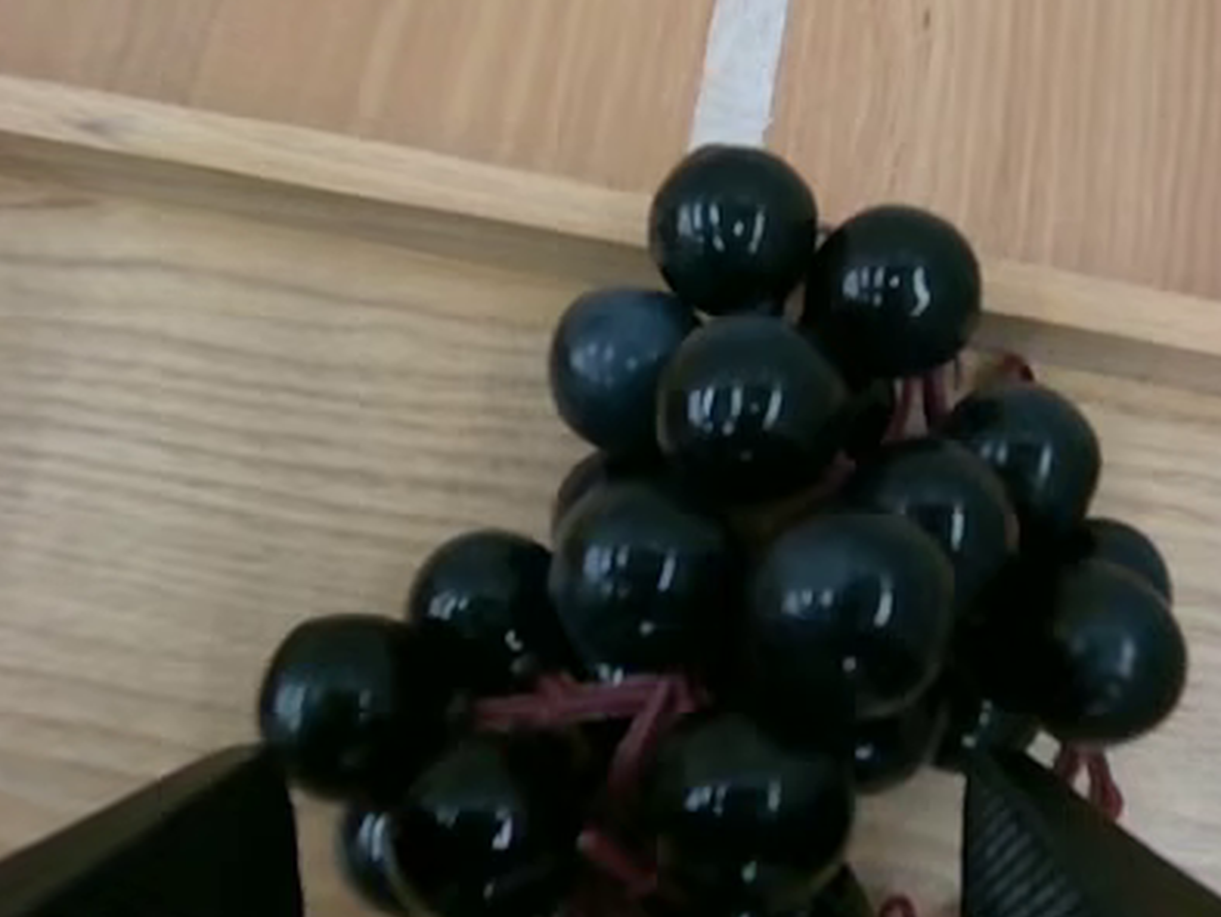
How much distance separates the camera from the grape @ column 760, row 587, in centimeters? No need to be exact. ~12 cm
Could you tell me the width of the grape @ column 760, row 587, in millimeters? ~20 mm
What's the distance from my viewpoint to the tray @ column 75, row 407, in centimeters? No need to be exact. ~17 cm
